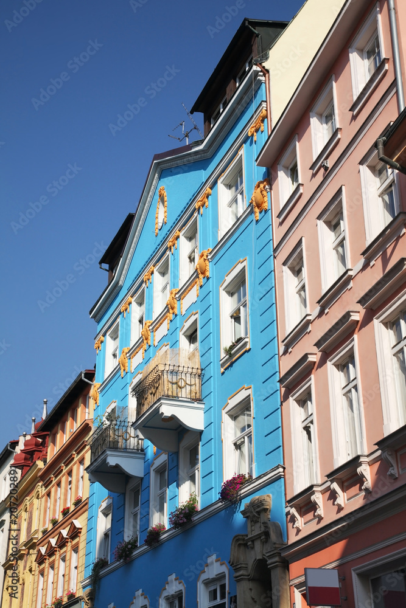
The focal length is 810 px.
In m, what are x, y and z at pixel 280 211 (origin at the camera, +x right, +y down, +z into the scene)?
(1.84, -2.19, 19.03)

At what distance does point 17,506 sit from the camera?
4659 cm

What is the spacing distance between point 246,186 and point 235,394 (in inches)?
223

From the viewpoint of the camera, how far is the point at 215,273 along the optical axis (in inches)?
890

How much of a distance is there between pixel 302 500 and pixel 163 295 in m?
13.3

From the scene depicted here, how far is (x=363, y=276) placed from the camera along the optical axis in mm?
14352

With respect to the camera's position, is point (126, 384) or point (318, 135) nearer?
point (318, 135)

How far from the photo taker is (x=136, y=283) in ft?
98.8

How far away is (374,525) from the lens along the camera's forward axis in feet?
41.0

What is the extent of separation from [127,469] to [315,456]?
36.7 ft

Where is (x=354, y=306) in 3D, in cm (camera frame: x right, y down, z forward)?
(271, 4, 1443)

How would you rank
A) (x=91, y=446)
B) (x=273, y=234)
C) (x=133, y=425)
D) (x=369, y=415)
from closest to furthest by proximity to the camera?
(x=369, y=415)
(x=273, y=234)
(x=133, y=425)
(x=91, y=446)

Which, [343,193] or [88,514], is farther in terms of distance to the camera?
[88,514]

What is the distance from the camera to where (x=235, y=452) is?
19516 millimetres

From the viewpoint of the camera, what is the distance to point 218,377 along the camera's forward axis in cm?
2097

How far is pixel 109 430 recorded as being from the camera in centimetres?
2603

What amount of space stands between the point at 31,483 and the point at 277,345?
29.1m

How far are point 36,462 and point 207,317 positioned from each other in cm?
2258

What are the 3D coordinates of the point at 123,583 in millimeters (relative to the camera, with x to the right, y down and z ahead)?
(-2417, 8562, 24672)

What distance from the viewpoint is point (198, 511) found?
20.0 m

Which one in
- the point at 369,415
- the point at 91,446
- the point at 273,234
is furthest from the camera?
the point at 91,446

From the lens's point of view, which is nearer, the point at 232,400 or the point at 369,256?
the point at 369,256

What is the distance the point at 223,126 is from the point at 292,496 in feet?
39.1
